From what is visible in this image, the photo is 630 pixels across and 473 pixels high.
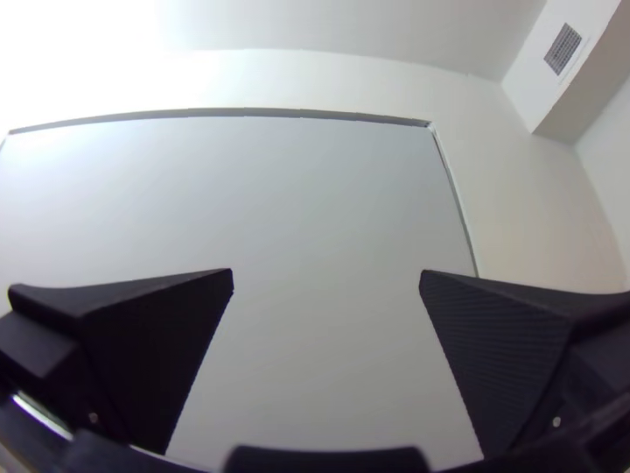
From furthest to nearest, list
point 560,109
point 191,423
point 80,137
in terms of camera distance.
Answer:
point 560,109 → point 80,137 → point 191,423

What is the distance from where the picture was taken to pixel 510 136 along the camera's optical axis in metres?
1.042

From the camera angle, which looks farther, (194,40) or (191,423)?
(194,40)

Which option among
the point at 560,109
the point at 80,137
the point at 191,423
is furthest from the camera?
the point at 560,109

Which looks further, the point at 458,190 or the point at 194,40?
the point at 194,40

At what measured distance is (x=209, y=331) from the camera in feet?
0.304

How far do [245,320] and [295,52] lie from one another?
3.520ft

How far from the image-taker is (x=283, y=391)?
59.0 centimetres

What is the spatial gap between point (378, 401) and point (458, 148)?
0.861 meters

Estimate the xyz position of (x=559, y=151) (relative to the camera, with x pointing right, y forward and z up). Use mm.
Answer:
(1197, 1066, 379)

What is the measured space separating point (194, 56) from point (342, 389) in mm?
1319

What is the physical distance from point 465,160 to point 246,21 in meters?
1.044

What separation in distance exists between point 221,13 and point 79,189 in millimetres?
889

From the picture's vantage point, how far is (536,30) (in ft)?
2.884

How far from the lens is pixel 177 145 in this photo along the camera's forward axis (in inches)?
32.38

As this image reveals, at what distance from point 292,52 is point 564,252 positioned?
4.503 ft

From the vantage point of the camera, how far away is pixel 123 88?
0.928 metres

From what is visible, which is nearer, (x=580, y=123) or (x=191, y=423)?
(x=191, y=423)

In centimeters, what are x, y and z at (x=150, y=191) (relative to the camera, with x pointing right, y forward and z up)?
(-46.5, 74.8, 11.4)

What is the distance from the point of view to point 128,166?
0.772 metres

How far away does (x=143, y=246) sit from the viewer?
68.2 cm

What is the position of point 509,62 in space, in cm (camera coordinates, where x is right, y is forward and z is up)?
(100.2, 110.9, 86.4)

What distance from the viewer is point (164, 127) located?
0.849 metres
